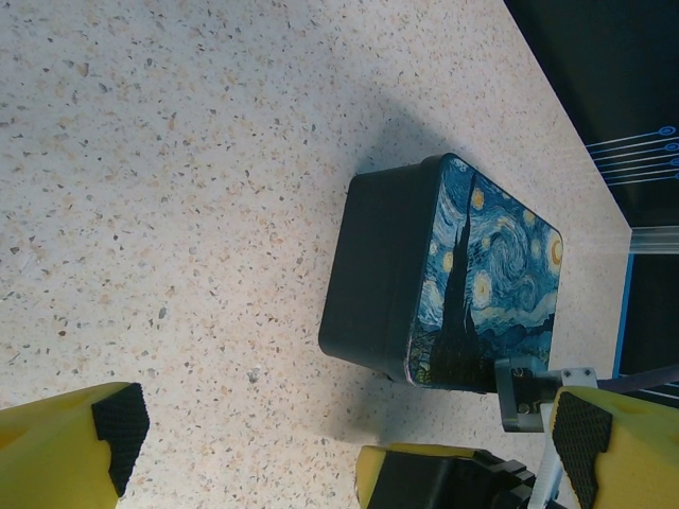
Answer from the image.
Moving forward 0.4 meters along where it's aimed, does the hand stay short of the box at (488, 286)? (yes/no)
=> No
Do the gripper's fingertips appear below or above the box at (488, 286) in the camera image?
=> Below
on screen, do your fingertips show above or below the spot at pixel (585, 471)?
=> Above
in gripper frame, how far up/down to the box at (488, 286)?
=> 0.062 meters down
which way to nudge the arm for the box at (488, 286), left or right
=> Right
